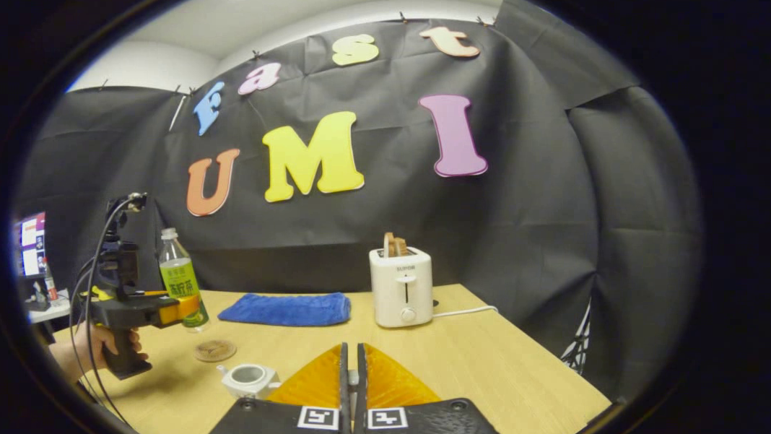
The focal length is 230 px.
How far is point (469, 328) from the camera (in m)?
0.399
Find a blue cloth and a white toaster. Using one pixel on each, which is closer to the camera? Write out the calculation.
Blue cloth: pixel (286, 309), depth: about 56.5 cm
White toaster: pixel (401, 287), depth: about 44.1 cm
Comparison: 44.1 < 56.5
Closer: white toaster
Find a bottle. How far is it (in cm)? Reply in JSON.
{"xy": [180, 278], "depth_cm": 26.2}
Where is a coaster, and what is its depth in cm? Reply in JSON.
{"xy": [215, 350], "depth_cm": 34.4}
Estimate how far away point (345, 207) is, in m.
0.695
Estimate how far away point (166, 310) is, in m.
0.214
